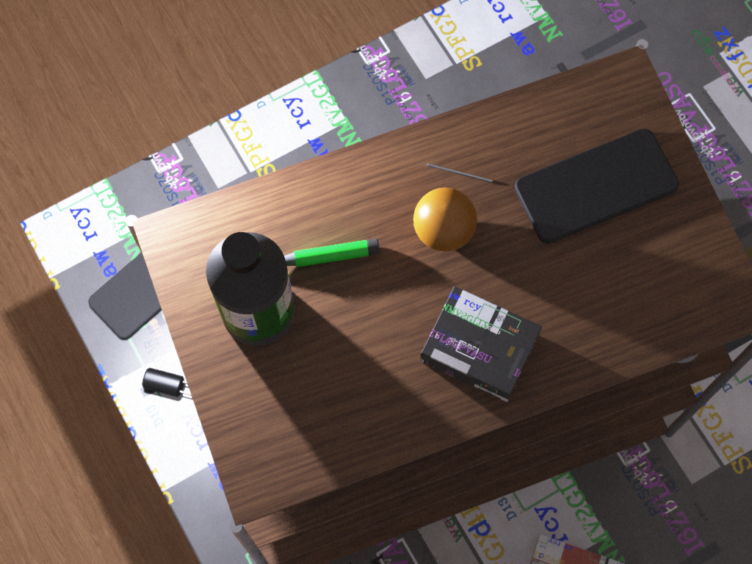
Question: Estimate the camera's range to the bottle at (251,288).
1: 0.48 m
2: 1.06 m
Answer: 2

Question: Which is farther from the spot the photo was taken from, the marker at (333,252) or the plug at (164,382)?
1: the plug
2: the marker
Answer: 1

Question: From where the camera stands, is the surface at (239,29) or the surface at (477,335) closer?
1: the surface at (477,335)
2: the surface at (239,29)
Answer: 1

